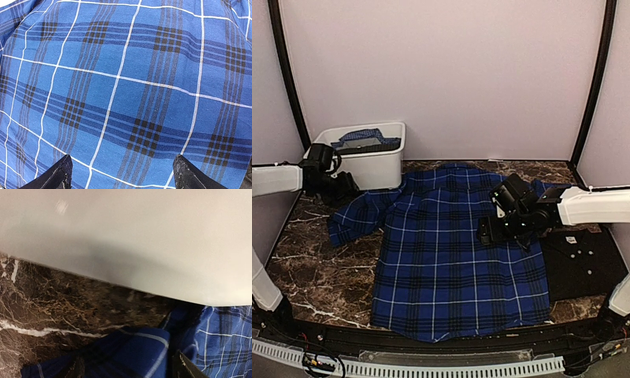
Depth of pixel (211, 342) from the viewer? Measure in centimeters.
By my estimate, pixel (211, 342) is 22.9cm from the camera.

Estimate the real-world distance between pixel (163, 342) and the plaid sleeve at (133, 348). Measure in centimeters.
A straight line from pixel (163, 342) to the plaid sleeve at (133, 348) would be 2.9cm long.

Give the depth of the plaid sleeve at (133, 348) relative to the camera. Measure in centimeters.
In this image, the depth of the plaid sleeve at (133, 348) is roughly 12.9cm.

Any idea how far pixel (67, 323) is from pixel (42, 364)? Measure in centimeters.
The estimated distance from pixel (42, 364) to pixel (67, 323) is 6.0cm.

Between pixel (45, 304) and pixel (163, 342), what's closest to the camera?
In this photo, of pixel (45, 304) and pixel (163, 342), the one closer to the camera is pixel (163, 342).

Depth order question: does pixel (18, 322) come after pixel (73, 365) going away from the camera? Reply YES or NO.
YES

